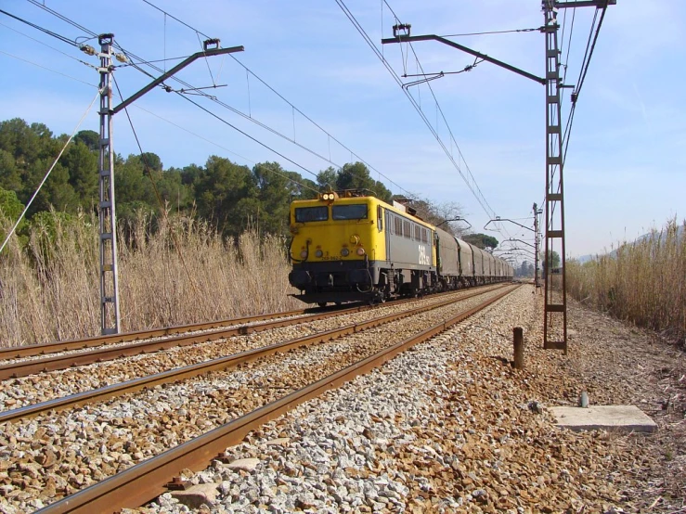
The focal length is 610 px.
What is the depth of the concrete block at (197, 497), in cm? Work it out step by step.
Edges: (171, 496), (218, 490)
Actual size ≈ 24.8 cm
Apparent size = √((218 - 171)² + (496 - 490)²) = 47 px
Depth = focal length · actual size / apparent size = 610 · 24.8 / 47 = 321.9 cm
